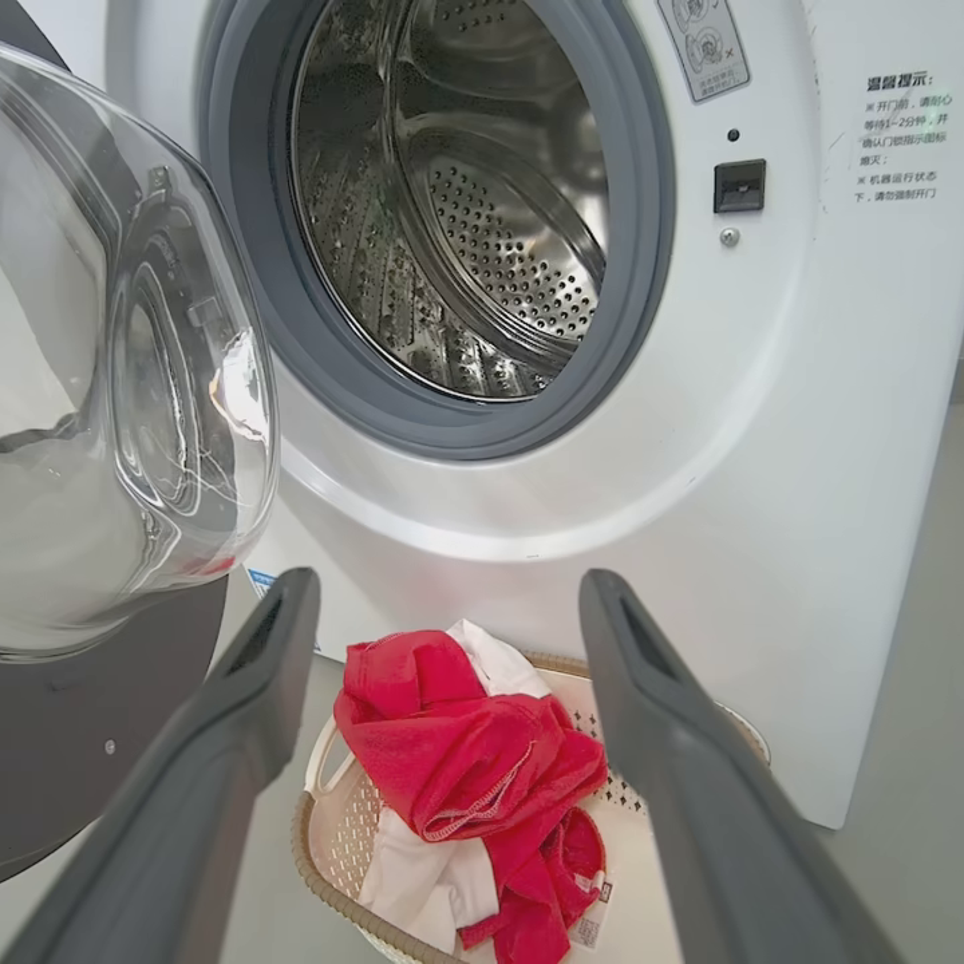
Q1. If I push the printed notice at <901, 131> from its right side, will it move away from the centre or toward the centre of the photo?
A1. toward the centre

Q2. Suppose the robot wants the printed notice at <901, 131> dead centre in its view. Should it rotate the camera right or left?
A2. right

